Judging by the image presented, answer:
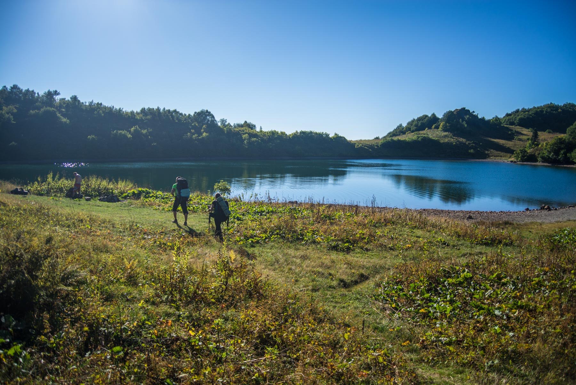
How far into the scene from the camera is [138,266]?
6113 millimetres

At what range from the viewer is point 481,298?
18.6 ft

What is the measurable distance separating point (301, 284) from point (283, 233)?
4646 mm

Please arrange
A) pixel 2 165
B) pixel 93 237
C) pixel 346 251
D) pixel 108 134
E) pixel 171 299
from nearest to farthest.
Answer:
pixel 171 299
pixel 93 237
pixel 346 251
pixel 2 165
pixel 108 134

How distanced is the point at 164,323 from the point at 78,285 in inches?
66.7

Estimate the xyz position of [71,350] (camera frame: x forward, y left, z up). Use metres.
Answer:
(3.45, 2.57, -1.88)

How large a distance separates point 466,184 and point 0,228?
173 ft

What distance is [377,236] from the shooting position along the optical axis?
11953mm

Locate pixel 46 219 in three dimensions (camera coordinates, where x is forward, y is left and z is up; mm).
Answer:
(8812, 7336, -811)

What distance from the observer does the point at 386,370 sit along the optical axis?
3820mm

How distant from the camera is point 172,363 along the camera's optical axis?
3.42m

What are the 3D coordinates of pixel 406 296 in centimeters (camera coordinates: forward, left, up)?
(646, -263, -231)

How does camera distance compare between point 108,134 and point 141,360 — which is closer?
point 141,360

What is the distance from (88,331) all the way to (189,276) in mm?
2110

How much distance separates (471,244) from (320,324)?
9.31 metres

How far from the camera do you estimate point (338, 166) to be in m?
75.3

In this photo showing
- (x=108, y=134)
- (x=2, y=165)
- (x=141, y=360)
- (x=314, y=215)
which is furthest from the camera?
(x=108, y=134)

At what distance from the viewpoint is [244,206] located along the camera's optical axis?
56.6ft

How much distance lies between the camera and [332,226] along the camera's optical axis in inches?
499

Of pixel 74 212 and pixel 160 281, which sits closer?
pixel 160 281

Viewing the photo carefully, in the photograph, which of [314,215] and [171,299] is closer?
[171,299]

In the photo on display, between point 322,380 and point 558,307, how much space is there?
4407mm

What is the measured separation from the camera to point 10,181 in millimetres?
26984
